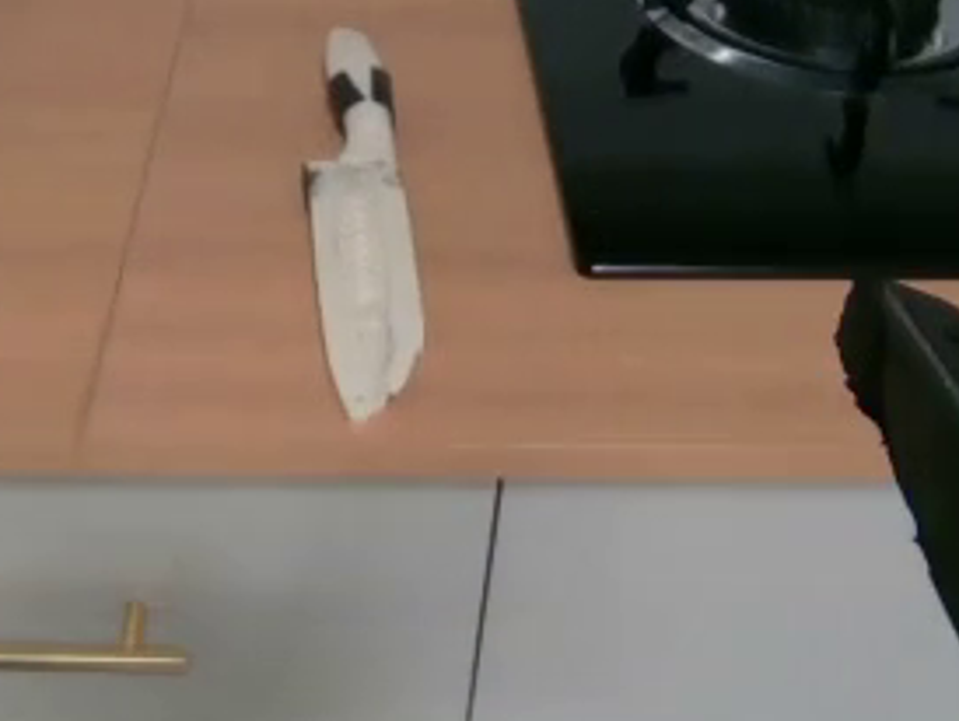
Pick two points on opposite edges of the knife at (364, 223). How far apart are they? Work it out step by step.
Physical size: about 4.4 cm
Endpoints: (310, 230), (411, 217)
Apparent size = sqrt((411 - 310)^2 + (230 - 217)^2) = 102 px
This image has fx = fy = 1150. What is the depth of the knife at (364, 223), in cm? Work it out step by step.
Distance = focal length * physical size / apparent size = 1150 * 4.4 / 102 = 49.6 cm
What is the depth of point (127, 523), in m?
0.462
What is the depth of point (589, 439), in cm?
42.2
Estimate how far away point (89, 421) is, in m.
0.426
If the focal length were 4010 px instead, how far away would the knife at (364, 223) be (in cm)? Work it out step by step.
Distance = focal length * physical size / apparent size = 4010 * 4.4 / 102 = 173.0 cm
